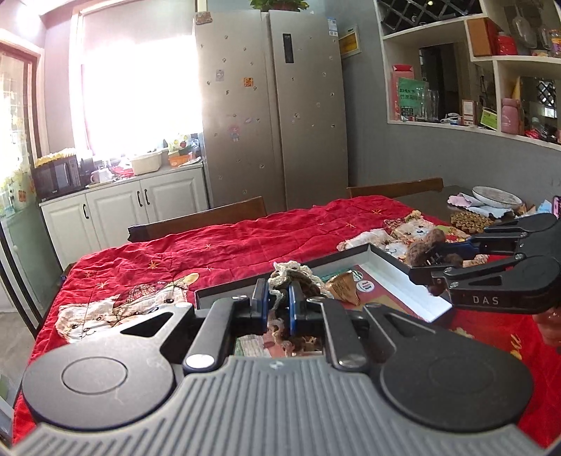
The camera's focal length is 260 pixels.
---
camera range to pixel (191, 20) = 1.7 m.
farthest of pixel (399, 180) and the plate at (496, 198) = Pixel (399, 180).
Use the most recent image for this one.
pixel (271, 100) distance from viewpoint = 1.4 m.
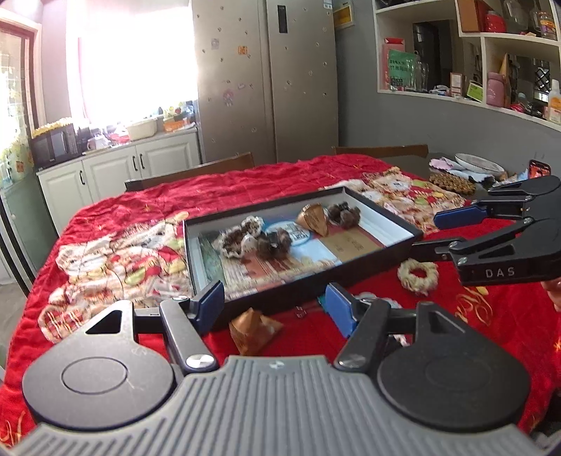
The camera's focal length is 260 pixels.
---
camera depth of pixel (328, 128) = 1.7 m.
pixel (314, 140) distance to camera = 1.7 m.
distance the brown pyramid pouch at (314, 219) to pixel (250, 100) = 1.3 m.
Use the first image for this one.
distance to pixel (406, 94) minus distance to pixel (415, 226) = 0.6 m.
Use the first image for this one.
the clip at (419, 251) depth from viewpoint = 0.2 m.
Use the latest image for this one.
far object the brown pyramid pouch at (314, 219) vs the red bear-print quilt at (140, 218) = The red bear-print quilt.
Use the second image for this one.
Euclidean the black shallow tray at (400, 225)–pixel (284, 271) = 0.2 m.
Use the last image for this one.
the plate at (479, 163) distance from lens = 0.7 m.
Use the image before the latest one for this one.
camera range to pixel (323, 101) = 1.5 m.
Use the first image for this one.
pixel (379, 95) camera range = 1.3 m.
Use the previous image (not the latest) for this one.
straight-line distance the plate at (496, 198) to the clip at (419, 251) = 0.8 m.
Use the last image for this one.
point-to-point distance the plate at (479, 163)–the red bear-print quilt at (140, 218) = 1.1 m.
